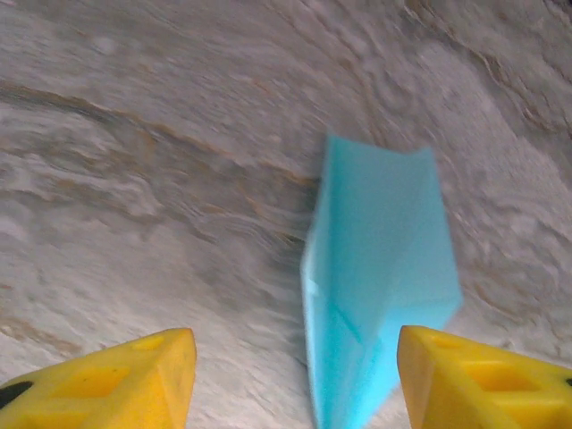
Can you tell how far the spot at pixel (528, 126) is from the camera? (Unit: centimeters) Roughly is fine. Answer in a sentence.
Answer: In this image, the depth of the spot at pixel (528, 126) is roughly 27 centimeters.
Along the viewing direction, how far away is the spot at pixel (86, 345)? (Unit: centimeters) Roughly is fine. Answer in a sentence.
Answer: Relative to the camera, the spot at pixel (86, 345) sits at a depth of 19 centimeters.
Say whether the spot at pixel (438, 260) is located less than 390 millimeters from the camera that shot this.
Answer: Yep.
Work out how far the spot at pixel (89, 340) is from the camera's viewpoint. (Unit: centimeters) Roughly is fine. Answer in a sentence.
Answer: From the lens, the spot at pixel (89, 340) is about 19 centimeters away.
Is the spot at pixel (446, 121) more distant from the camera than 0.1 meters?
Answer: Yep.
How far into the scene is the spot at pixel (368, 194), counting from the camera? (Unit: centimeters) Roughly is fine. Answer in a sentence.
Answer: The estimated depth of the spot at pixel (368, 194) from the camera is 23 centimeters.
